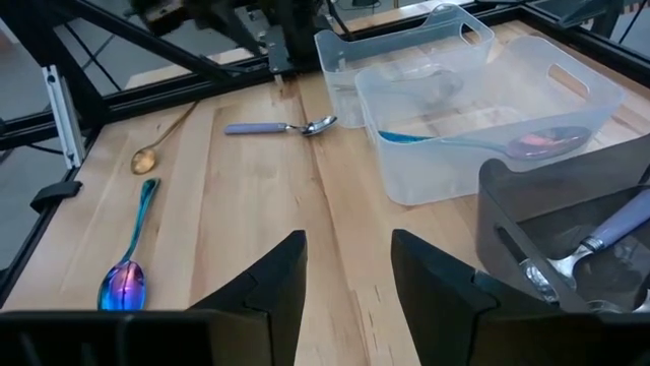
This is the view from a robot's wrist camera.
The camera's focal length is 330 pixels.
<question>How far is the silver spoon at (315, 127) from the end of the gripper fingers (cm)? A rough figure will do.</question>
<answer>Around 32cm.</answer>
